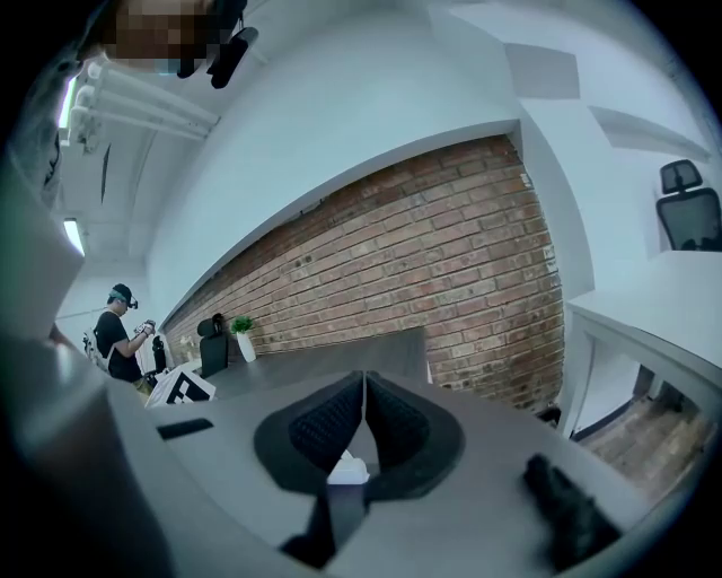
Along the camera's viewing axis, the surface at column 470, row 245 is 23.3 in out.
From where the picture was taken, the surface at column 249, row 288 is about 39.8 in away.
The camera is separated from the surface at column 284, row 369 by 25.7 in.
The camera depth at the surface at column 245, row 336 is 36.5 in.
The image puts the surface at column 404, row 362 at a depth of 17.7 in.
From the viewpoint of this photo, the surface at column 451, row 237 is 24.1 in away.
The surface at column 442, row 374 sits 26.8 in from the camera.
